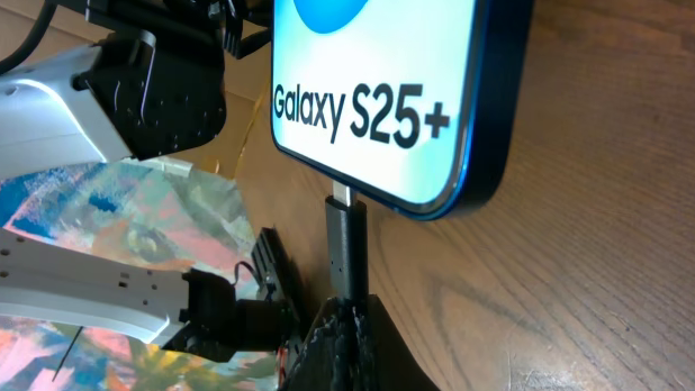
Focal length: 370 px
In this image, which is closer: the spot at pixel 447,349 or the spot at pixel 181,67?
the spot at pixel 181,67
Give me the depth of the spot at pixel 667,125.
20.5 cm
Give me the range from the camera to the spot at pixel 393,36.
5.2 cm
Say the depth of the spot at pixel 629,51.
22.9 cm
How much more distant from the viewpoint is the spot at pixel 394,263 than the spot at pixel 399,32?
31.4 cm
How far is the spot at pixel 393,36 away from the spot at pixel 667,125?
23.1 cm
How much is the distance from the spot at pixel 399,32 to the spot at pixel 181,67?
17.2 cm
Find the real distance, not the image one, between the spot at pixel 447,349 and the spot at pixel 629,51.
24.4 cm
